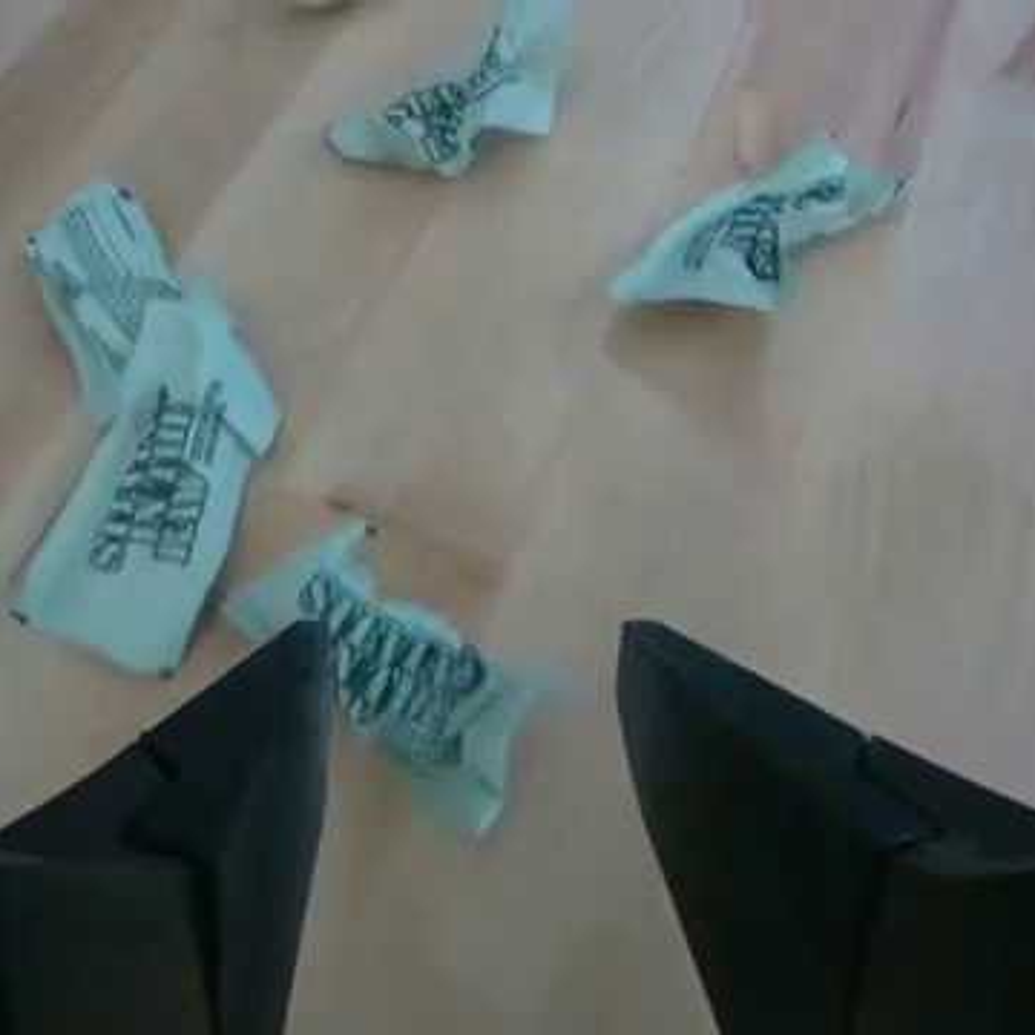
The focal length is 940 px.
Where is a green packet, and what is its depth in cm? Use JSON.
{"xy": [398, 668], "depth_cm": 13.3}
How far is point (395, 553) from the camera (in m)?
0.152
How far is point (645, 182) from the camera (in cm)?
18.8
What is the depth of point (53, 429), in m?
0.174
